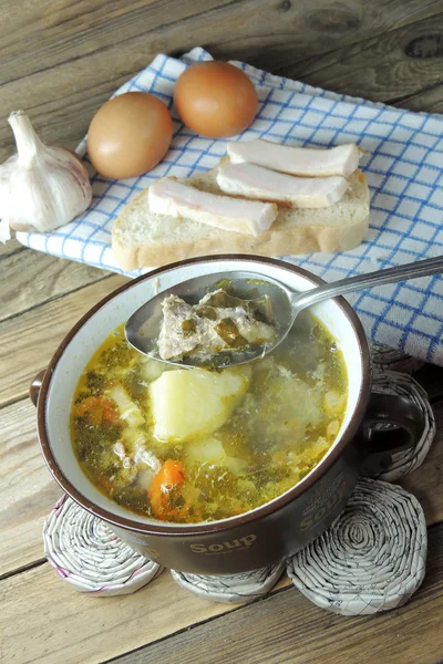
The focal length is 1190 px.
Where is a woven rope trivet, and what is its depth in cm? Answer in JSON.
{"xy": [366, 553], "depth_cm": 46.1}
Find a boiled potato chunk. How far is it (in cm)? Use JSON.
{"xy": [195, 401], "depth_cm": 45.9}
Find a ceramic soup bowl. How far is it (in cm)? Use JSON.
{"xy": [270, 517], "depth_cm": 40.9}
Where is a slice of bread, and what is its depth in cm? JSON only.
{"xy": [205, 239], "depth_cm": 61.5}
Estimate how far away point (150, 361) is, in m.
0.489
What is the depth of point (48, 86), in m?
0.693
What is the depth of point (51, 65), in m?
0.685
